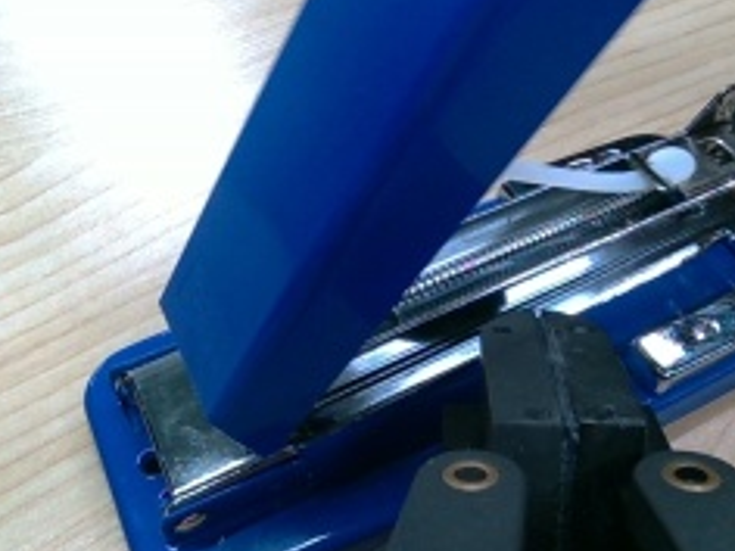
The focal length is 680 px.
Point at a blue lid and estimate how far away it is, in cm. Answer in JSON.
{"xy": [422, 76], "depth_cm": 5.9}
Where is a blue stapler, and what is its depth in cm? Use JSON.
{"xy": [266, 412], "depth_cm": 8.5}
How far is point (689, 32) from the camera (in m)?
0.204
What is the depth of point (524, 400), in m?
0.070
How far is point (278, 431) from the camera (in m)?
0.090
